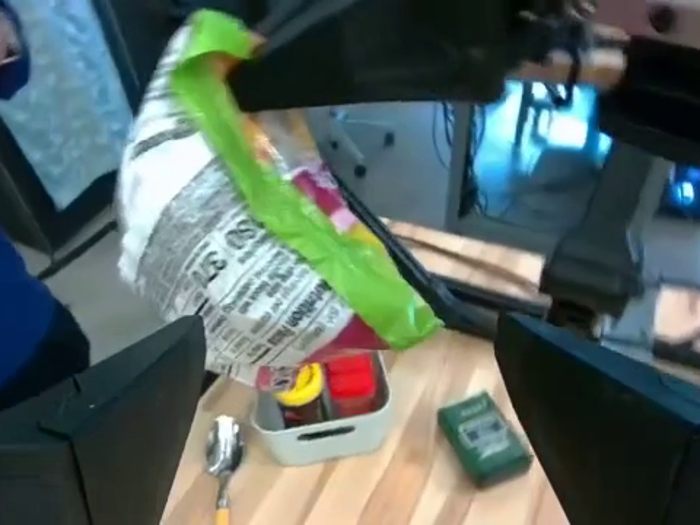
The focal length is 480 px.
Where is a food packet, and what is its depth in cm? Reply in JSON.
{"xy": [253, 254], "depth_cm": 11.8}
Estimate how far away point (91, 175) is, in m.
2.419
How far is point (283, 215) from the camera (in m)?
0.122
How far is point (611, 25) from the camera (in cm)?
11.4
